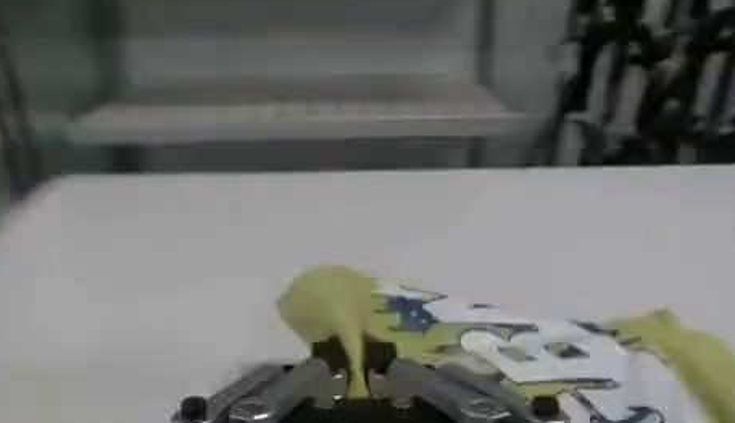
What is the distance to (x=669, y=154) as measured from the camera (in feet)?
4.195

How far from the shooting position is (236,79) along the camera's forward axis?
1311 mm

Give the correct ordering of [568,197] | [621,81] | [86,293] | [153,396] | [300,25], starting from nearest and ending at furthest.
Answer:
[153,396], [86,293], [568,197], [621,81], [300,25]

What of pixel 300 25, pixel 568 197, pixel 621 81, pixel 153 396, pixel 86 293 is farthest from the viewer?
pixel 300 25

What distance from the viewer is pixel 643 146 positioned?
1.121m

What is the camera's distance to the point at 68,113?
103.9cm

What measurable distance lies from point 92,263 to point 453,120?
0.757 m

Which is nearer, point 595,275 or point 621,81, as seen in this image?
point 595,275

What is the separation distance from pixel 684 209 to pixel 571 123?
861 millimetres

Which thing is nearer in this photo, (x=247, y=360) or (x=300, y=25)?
(x=247, y=360)

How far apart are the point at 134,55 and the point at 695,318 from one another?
1.292 metres

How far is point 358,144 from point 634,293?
3.481 feet

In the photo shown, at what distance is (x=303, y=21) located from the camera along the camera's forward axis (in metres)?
1.299

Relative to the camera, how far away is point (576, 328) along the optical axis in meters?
0.339

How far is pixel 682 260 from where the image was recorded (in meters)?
0.443

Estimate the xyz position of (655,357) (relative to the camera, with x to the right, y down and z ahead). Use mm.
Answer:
(165, 84, 319)

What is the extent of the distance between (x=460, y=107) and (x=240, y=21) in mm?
579

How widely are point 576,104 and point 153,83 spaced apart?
1.030 m

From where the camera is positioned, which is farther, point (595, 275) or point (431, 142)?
point (431, 142)

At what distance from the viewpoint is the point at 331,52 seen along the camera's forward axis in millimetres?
1335

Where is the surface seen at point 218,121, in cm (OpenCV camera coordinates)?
(-28.9, -17.3, 100.9)

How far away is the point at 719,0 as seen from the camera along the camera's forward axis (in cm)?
123.6

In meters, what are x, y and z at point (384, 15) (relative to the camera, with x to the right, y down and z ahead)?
(0.038, -0.478, 1.314)
